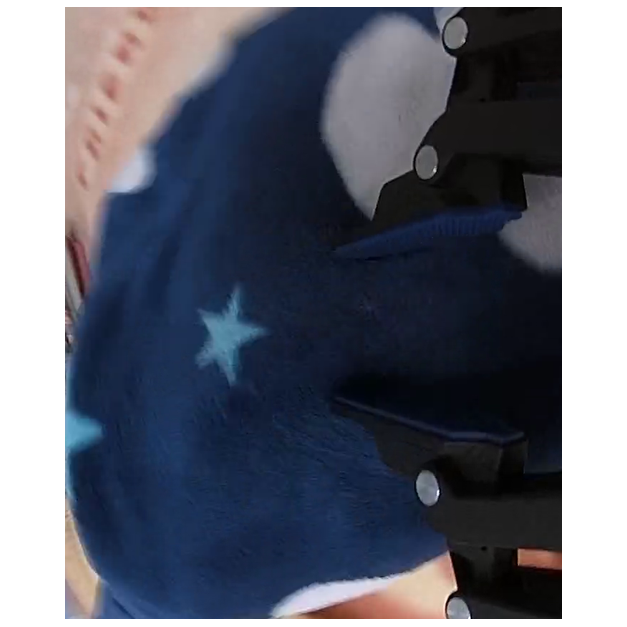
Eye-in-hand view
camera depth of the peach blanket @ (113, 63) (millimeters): 301
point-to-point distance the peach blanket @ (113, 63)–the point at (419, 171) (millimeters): 338
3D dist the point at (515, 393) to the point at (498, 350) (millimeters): 11
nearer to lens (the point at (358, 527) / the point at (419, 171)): point at (419, 171)
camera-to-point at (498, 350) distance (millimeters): 101
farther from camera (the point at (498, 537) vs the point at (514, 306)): point at (514, 306)
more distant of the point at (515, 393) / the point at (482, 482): point at (515, 393)
